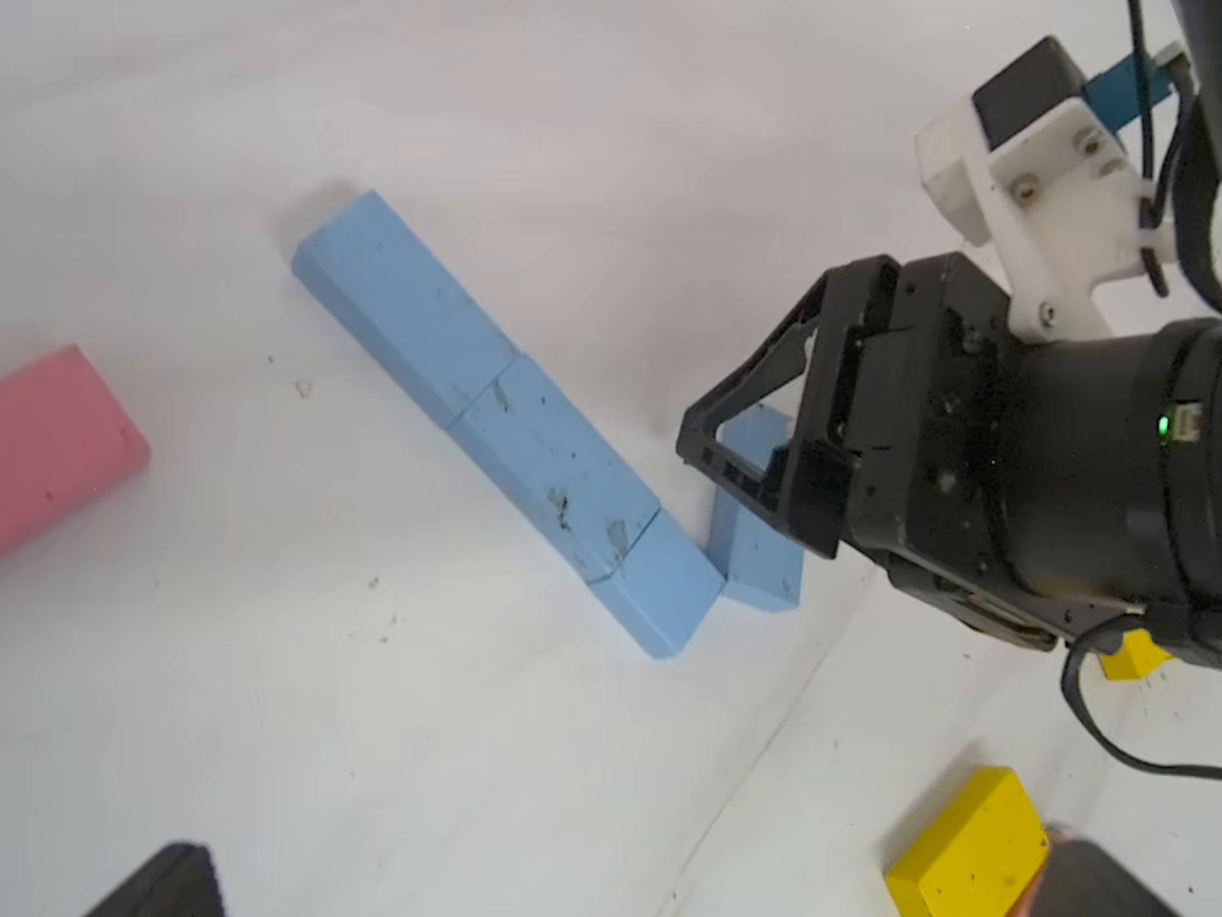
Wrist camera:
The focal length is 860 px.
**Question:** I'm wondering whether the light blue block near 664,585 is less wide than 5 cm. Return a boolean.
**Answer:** True

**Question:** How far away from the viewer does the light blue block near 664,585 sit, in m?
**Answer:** 0.250 m

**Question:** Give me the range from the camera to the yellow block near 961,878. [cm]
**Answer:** 27.3 cm

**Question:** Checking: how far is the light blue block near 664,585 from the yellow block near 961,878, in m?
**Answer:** 0.135 m

